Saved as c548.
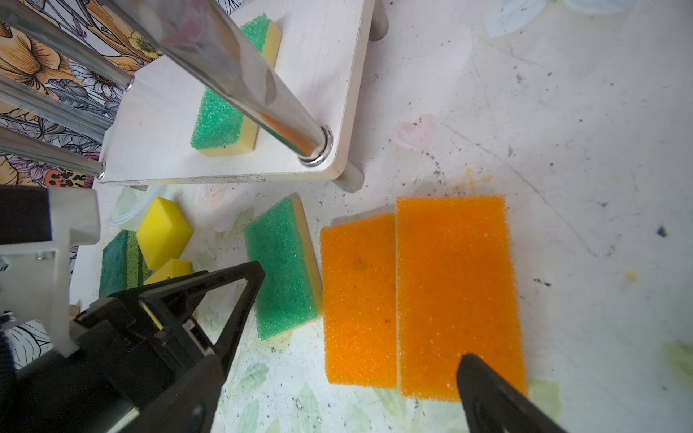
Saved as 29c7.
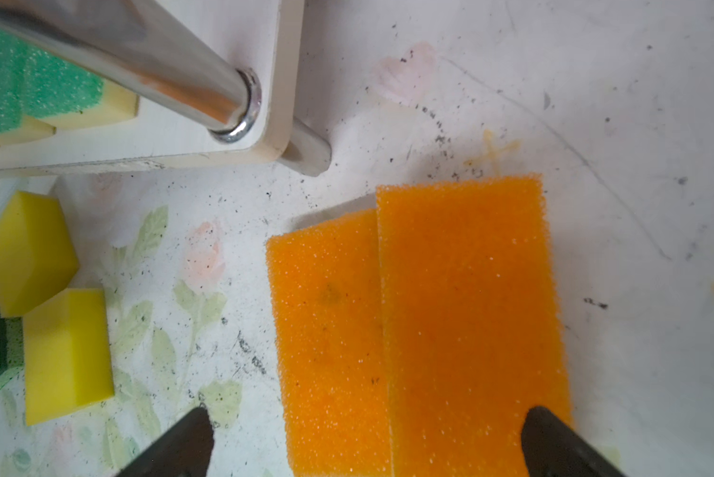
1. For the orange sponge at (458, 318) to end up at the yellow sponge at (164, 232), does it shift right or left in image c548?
left
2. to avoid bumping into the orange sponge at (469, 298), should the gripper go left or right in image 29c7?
left
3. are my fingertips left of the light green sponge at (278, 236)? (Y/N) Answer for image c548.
N
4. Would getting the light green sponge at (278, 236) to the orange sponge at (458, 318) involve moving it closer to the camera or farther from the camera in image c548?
closer
